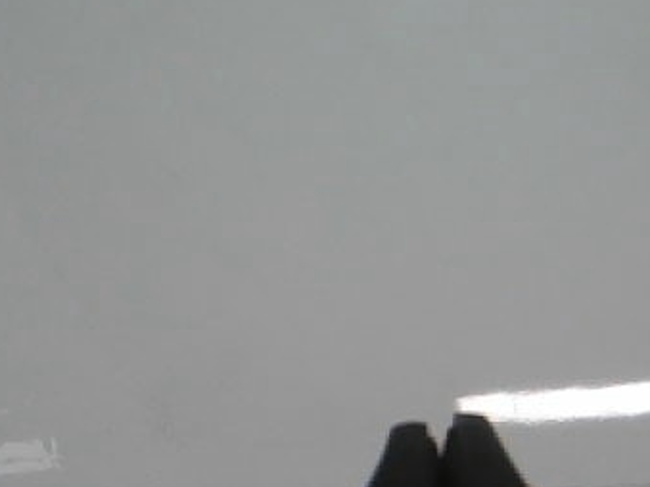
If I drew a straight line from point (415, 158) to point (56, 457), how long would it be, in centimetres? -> 17.0 cm
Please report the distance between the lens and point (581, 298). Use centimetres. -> 32.1 cm
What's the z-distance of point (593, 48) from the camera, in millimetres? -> 334 mm
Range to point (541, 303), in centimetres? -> 32.5 cm
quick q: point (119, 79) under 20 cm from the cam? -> No
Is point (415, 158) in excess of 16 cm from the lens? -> Yes
